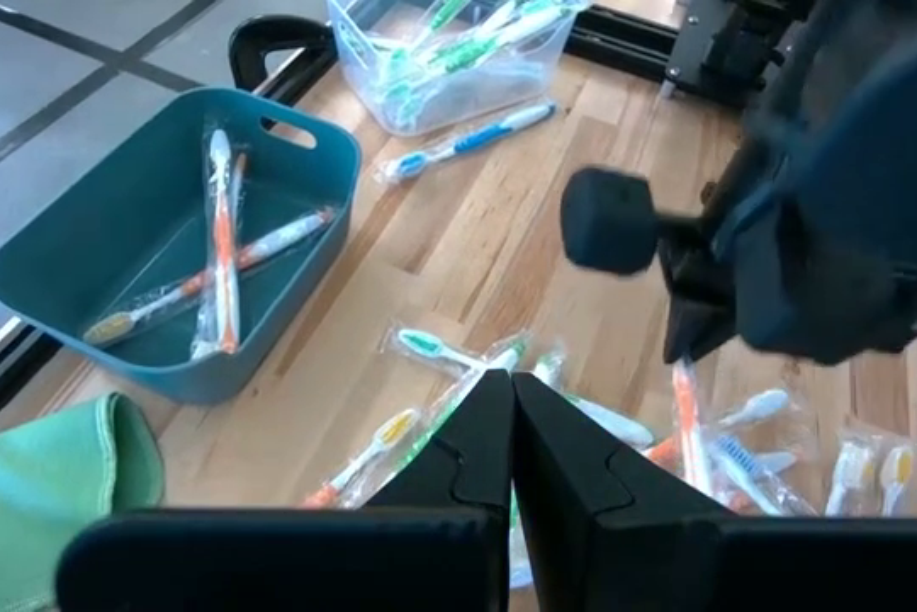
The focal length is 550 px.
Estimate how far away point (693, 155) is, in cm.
50.7
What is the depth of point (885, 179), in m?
0.15
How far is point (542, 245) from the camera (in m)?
0.43
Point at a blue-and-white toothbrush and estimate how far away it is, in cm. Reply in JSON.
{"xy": [408, 167], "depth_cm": 44.8}
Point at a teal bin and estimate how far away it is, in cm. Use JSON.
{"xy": [112, 243], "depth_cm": 36.0}
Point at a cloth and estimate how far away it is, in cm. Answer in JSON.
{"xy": [11, 493], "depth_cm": 29.1}
